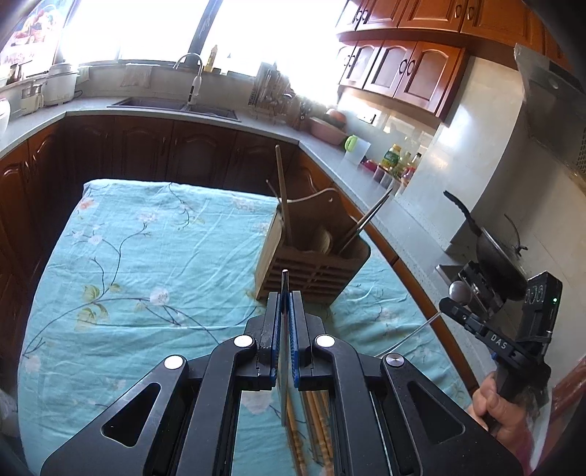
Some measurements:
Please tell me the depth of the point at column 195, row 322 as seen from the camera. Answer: 27.8 centimetres
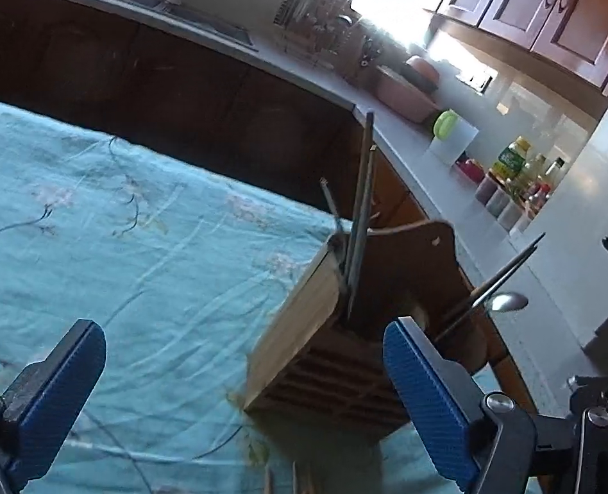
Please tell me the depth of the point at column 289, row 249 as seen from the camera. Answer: 48.3 centimetres
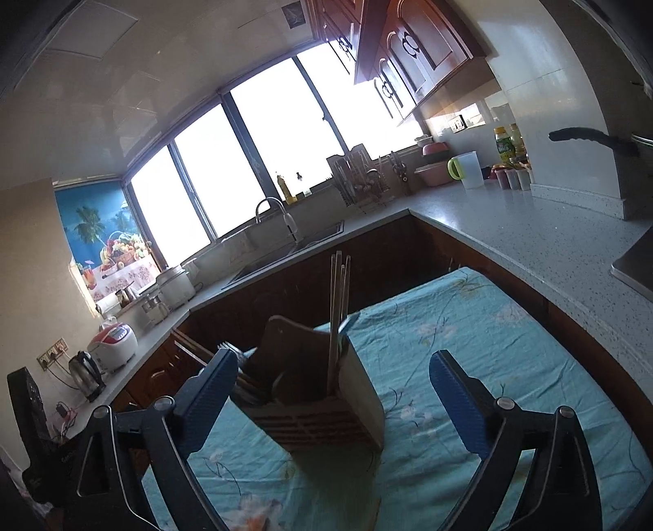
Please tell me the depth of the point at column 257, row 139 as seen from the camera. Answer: 169.4 centimetres
